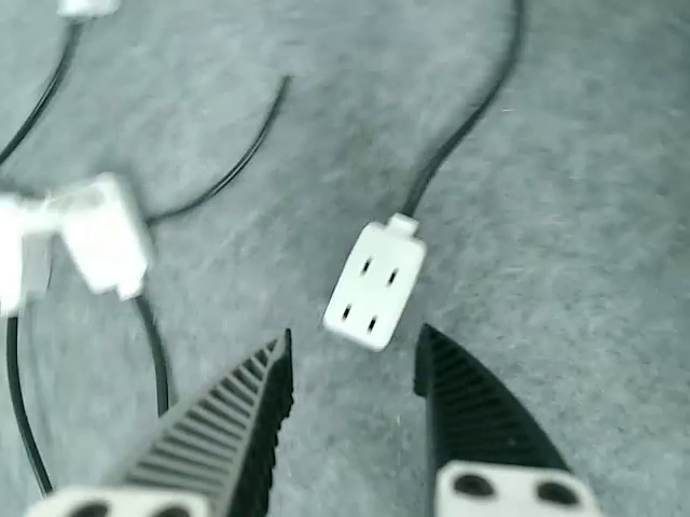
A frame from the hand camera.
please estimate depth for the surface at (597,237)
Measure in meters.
0.198 m
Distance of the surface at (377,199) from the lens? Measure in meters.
0.218 m
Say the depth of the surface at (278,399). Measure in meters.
0.116 m
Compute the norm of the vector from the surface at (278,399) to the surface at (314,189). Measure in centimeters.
12.8 cm
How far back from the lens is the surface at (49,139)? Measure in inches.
10.1 in
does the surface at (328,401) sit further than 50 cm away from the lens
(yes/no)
no
